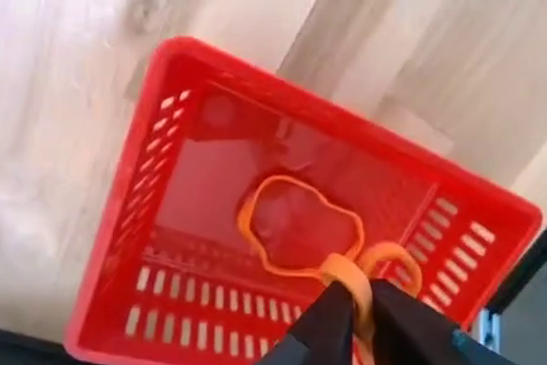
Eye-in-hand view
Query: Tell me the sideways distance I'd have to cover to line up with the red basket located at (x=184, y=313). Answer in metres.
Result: left 0.068 m
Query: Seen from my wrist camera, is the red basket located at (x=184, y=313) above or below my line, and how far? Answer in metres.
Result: down 0.039 m
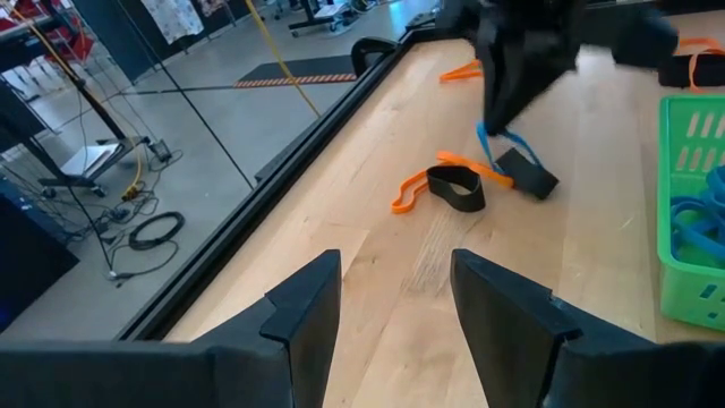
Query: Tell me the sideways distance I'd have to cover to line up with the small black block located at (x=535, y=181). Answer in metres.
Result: right 0.114 m
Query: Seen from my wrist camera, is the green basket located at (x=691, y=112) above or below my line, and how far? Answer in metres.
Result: up 0.033 m
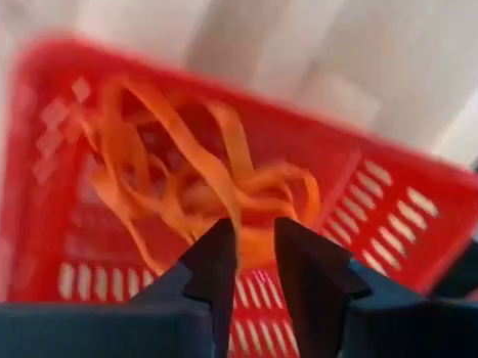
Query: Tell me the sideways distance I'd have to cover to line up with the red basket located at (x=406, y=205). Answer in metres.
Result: right 0.069 m
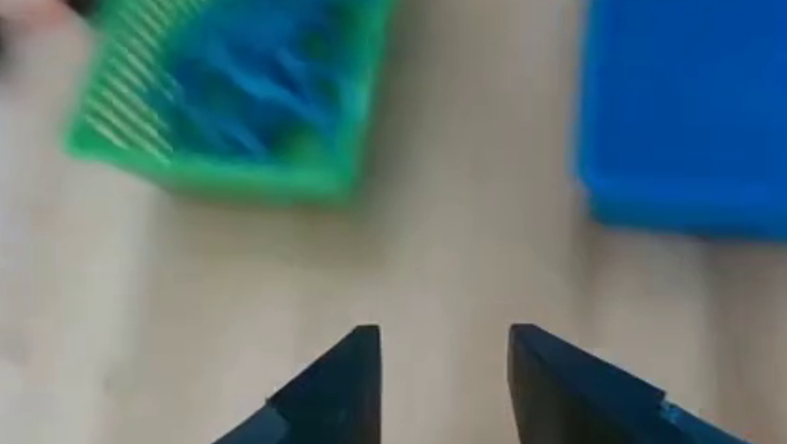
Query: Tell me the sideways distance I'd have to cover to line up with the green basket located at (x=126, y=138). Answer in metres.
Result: left 0.120 m
